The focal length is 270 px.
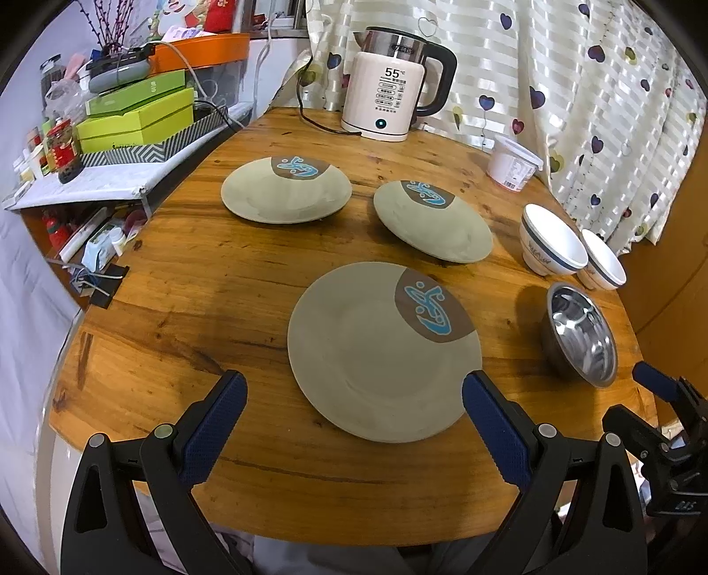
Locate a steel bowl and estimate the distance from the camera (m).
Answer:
(580,334), 0.239 m

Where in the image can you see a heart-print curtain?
[598, 88]

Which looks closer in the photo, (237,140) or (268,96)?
(237,140)

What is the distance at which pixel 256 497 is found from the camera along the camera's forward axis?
0.125 meters

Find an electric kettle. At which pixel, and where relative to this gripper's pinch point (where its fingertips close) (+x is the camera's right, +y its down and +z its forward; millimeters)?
(394, 88), offset (78, -414, 253)

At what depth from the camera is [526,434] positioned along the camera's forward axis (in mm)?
63

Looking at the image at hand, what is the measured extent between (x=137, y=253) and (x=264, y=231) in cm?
14.3

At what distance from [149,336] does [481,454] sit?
271 mm

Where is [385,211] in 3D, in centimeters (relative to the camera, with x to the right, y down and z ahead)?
(3.7, -9.3, 28.4)

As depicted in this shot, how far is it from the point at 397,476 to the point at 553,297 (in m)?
0.229

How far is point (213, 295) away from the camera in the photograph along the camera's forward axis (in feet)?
0.675

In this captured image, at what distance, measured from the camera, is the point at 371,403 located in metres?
0.168

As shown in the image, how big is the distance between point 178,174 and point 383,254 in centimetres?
40.7

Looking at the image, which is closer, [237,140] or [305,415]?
[305,415]

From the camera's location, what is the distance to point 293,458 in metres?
0.146

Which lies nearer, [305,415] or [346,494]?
[346,494]

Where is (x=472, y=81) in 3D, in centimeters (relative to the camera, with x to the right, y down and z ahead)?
(31.3, -56.0, 48.7)

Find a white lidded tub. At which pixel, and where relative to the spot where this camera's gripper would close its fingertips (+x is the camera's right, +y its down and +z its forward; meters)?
(511,163), offset (0.309, -0.292, 0.282)

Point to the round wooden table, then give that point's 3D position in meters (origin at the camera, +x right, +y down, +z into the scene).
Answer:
(186,282), at (-0.145, -0.012, 0.207)

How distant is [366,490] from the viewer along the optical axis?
0.140 meters

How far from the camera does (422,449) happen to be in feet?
0.528

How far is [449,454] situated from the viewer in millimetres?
160
